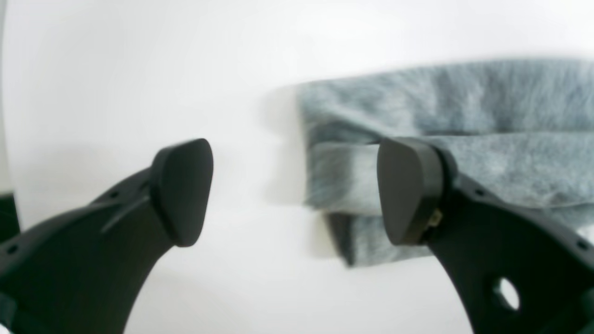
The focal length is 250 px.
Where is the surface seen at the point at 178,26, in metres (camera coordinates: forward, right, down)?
(0.206, -0.102, -0.118)

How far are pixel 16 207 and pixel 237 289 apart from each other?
259 millimetres

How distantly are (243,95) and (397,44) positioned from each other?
0.398ft

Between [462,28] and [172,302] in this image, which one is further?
[172,302]

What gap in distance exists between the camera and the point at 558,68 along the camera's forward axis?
168 millimetres

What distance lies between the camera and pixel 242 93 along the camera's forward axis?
20.3cm

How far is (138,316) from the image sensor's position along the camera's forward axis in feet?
0.811

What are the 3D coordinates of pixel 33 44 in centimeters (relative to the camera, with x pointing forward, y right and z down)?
(23.3, -25.5, -11.9)

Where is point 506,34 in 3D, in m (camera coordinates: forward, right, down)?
(0.170, 0.139, -0.093)

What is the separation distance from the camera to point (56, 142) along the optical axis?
0.795ft

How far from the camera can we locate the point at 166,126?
0.219m

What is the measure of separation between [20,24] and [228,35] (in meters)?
0.216

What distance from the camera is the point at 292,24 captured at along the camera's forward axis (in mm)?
191

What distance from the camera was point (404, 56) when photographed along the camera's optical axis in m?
0.180

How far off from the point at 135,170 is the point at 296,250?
163 millimetres

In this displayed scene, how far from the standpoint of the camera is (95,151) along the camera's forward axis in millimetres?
236

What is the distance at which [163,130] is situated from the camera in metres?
0.220

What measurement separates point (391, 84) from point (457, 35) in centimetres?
5.4

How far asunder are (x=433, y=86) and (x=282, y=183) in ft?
0.437
